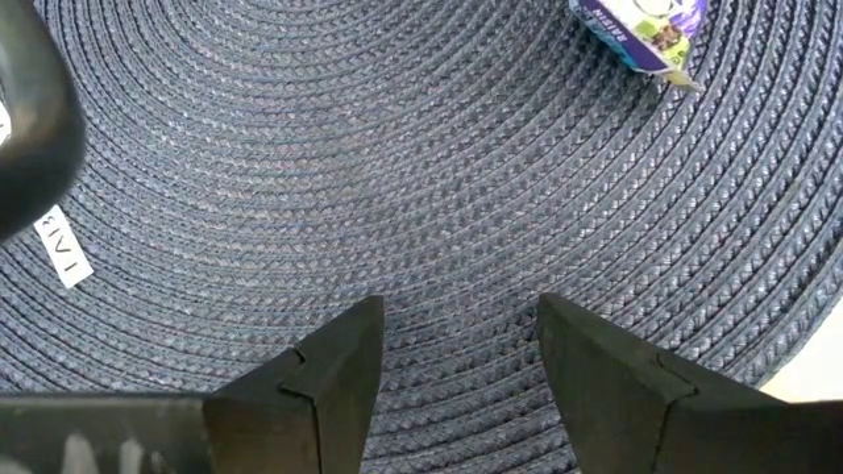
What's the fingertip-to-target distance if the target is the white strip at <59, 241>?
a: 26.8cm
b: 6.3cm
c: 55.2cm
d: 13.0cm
d: 13.0cm
